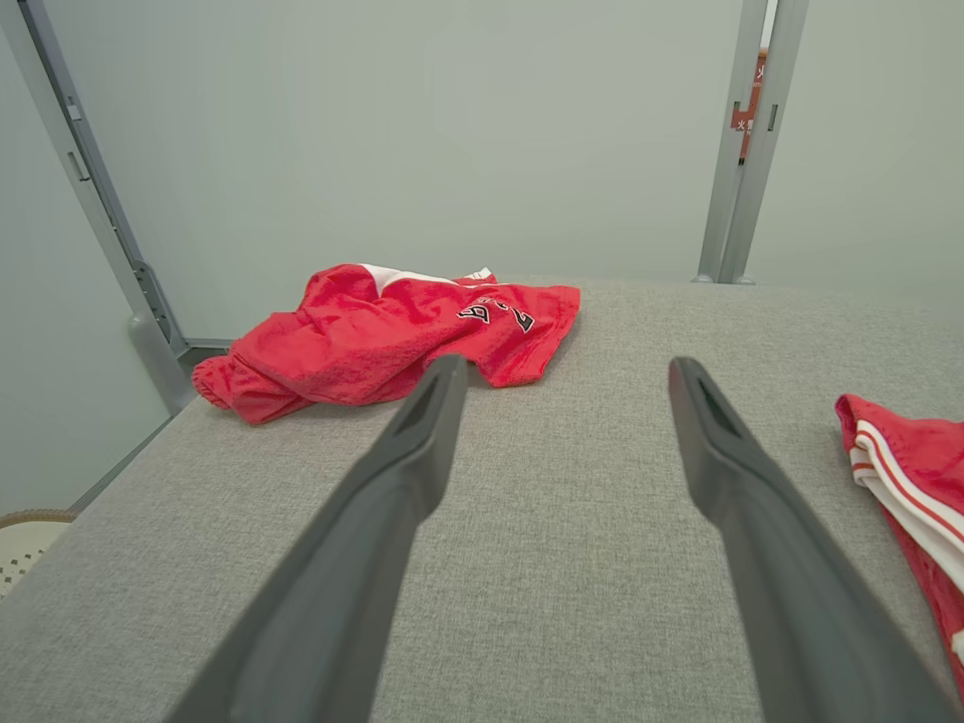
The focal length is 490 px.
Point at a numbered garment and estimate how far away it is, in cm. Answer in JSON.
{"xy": [344, 352], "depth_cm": 29.7}
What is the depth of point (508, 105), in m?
0.687
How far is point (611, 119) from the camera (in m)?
0.689
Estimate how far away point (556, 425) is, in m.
0.301
